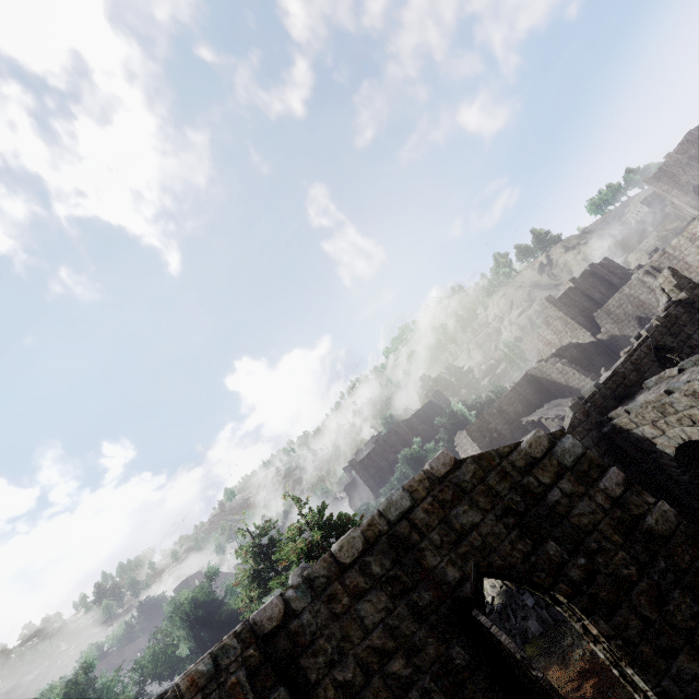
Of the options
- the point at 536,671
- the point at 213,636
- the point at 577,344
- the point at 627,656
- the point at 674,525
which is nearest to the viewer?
the point at 536,671

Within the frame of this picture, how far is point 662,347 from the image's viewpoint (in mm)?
15758

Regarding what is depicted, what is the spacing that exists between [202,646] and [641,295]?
5059cm

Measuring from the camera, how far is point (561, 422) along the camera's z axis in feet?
113

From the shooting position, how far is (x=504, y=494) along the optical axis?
688 cm

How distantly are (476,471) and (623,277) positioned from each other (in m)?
51.1

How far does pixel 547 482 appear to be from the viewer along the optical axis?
22.9 ft

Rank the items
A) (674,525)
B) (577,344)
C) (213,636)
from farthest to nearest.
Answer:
(577,344), (213,636), (674,525)

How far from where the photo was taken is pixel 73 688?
88.0 ft

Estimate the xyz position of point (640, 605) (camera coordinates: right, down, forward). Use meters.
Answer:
(5.03, 4.42, 6.04)

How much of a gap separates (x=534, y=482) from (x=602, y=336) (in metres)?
40.0

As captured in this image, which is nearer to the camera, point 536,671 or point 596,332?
point 536,671

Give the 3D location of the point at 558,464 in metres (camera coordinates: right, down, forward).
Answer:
(4.26, 2.35, 7.12)

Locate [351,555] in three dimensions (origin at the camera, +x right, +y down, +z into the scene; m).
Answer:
(0.03, 3.77, 6.40)

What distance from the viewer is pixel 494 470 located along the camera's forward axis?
23.3 feet

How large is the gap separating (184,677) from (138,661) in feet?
120

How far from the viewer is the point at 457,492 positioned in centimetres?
691

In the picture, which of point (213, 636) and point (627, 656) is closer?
point (627, 656)

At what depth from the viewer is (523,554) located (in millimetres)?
6406

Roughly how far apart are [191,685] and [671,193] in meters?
102

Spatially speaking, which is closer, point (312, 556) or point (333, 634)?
point (333, 634)

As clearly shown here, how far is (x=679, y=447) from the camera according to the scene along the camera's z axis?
1173 cm

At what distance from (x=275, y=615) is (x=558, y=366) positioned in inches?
1354
